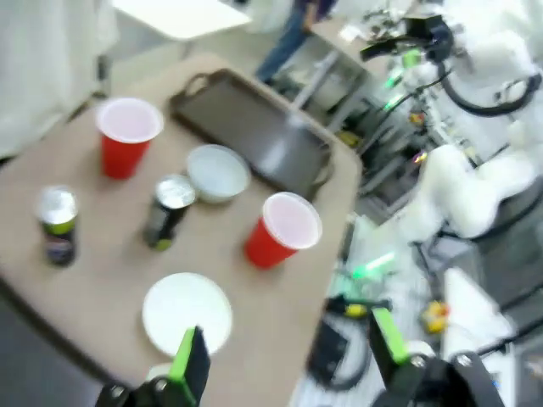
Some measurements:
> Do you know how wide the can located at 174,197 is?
1.7 inches.
